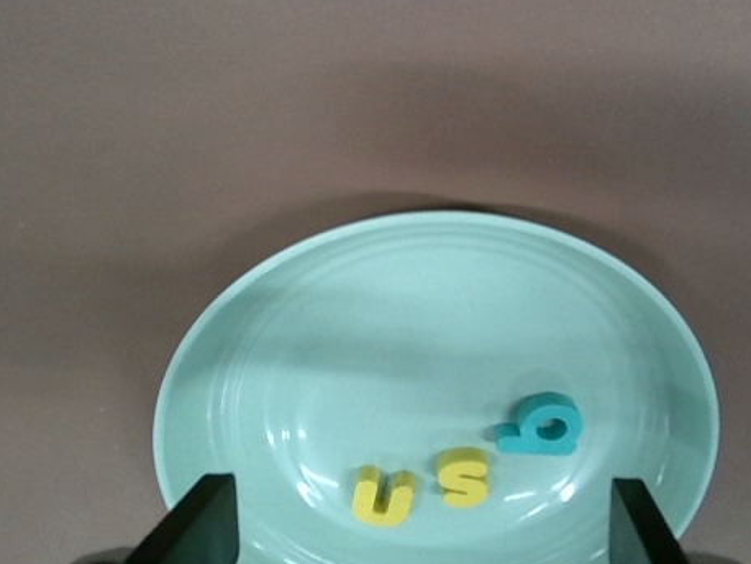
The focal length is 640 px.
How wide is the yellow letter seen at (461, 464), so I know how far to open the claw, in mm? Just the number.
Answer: 19
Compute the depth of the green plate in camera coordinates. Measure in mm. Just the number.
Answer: 226
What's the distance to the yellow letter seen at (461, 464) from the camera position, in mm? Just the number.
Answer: 243
